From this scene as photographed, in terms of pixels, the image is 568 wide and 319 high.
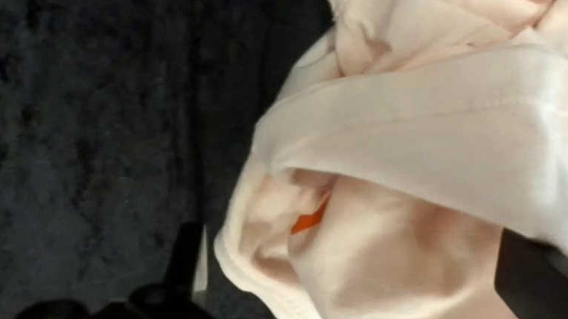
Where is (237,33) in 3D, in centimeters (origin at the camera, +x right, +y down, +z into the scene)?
(-2.0, -5.4, 23.4)

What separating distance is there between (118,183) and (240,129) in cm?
6.1

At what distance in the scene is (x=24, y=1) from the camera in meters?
0.21

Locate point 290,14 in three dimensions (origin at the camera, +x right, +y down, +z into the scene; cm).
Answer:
(0.3, -6.2, 23.6)

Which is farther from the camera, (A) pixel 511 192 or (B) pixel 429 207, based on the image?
(B) pixel 429 207

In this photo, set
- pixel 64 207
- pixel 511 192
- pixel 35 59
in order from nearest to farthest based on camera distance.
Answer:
1. pixel 511 192
2. pixel 35 59
3. pixel 64 207

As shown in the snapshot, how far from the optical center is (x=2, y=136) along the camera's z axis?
23.0cm

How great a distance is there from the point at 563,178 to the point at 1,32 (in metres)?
0.21

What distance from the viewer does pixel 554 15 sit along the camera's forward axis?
0.23 metres

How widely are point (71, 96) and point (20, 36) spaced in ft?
0.10

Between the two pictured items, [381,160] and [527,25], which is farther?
[527,25]

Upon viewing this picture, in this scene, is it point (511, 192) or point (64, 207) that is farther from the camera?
point (64, 207)

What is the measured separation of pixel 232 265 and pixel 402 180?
10.2 cm

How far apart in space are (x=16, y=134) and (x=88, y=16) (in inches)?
2.38

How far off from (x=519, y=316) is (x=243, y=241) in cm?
11.7

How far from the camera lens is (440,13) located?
20.7 centimetres

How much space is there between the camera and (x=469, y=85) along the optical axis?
164 millimetres

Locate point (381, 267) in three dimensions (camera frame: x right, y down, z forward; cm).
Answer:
(3.3, 3.7, 18.7)

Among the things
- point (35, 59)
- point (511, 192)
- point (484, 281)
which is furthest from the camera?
point (35, 59)

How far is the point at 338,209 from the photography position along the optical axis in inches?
7.52

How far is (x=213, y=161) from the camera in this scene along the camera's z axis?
251mm

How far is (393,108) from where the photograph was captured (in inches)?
6.72

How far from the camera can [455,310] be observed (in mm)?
182
